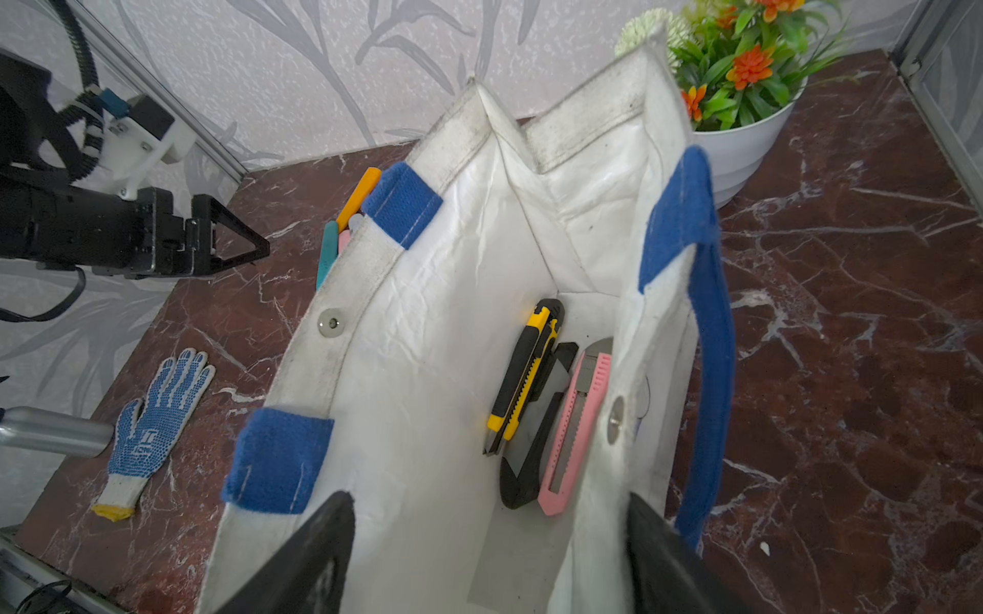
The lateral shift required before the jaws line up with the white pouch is 2.4cm to the right.
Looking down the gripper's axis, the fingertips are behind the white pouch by 20.5cm.
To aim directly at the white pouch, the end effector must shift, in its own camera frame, up.
